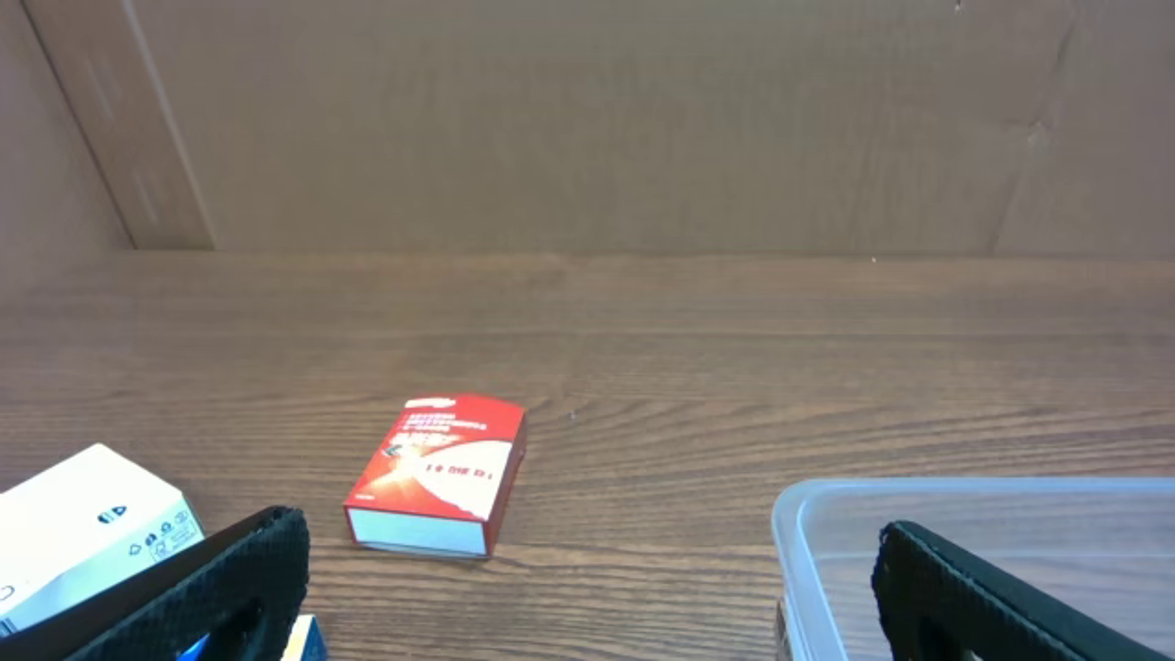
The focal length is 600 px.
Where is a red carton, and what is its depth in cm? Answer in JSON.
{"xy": [426, 502], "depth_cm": 28.3}
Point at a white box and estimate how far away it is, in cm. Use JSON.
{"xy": [96, 520], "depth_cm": 26.8}
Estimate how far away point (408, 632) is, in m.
0.258
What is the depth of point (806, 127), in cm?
54.9
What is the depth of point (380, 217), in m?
0.611
